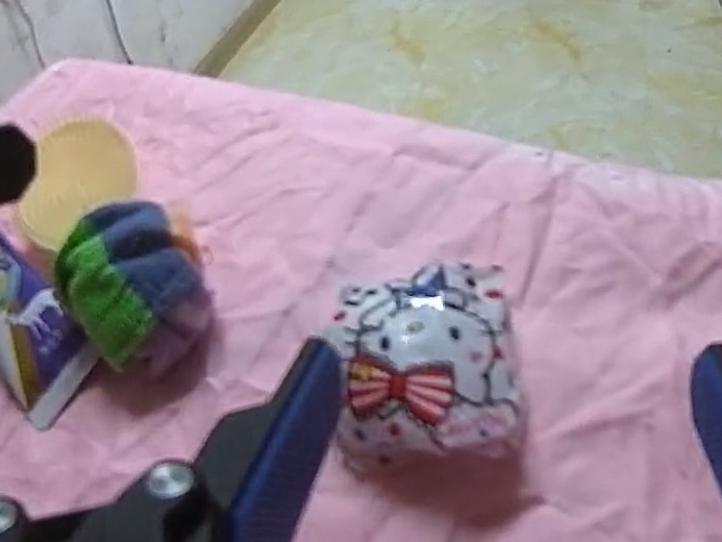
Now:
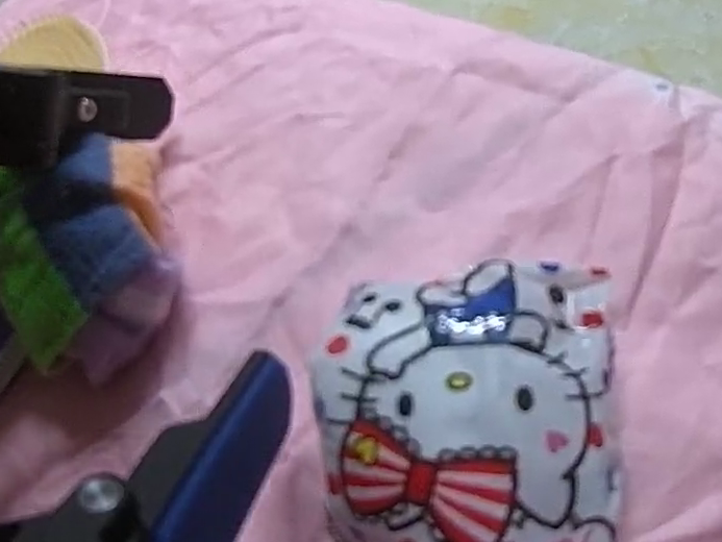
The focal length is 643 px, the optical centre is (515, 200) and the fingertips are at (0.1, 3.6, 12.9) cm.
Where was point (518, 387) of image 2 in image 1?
[450, 327]
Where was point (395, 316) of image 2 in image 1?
[374, 296]
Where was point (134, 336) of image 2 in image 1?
[185, 339]
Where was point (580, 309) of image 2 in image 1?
[485, 288]
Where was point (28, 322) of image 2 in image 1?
[107, 331]
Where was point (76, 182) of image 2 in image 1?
[144, 231]
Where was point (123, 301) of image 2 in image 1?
[180, 313]
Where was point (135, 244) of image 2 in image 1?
[189, 272]
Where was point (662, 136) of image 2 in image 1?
[539, 187]
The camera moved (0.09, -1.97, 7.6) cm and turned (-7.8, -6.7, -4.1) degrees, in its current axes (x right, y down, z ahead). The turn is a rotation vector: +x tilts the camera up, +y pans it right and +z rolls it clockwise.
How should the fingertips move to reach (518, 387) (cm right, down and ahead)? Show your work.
Match in image 1: (450, 327)
Lens distortion: small
With the camera's turn undone = (450, 327) rotated by (7.8, 6.7, 4.1) degrees = (520, 235)
Disparity in y = 235 - 387 = -152 px
Pixels from centre = 235 - 200 = 35 px
Depth = (focal length * move down - pixels from centre * move ahead) / disparity = (643 * (-1.97) - 35 * 7.6) / (-152) = (-1266.71 - 266) / (-152) = -1532.71 / (-152) = 10.1 cm
Right of the camera = (x - centre x) * depth / focal length = (518 - 515) * 10.1 / 643 = 0.0 cm
Down from the camera = (y - centre y) * depth / focal length = (387 - 200) * 10.1 / 643 = 2.9 cm
From the fingertips = (right, down, depth) - fingertips = (0.0, 2.9, 10.1) - (0.1, 3.6, 12.9) = (-0.1, -0.7, -2.8) cm
Between the fingers? maybe
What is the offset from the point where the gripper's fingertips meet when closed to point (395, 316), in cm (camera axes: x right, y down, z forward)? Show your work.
Match in image 1: (374, 296)
Lens distortion: small
With the camera's turn undone = (374, 296) rotated by (7.8, 6.7, 4.1) degrees = (449, 199)
Disparity in y = 199 - 316 = -117 px
Pixels from centre = 199 - 200 = -1 px
Depth = (focal length * move down - pixels from centre * move ahead) / disparity = (643 * (-1.97) - (-1) * 7.6) / (-117) = (-1266.71 - (-7.6)) / (-117) = -1259.11 / (-117) = 10.8 cm
Right of the camera = (x - centre x) * depth / focal length = (395 - 515) * 10.8 / 643 = -2.0 cm
Down from the camera = (y - centre y) * depth / focal length = (316 - 200) * 10.8 / 643 = 1.9 cm
From the fingertips = (right, down, depth) - fingertips = (-2.0, 1.9, 10.8) - (0.1, 3.6, 12.9) = (-2.1, -1.7, -2.1) cm
Between the fingers? no
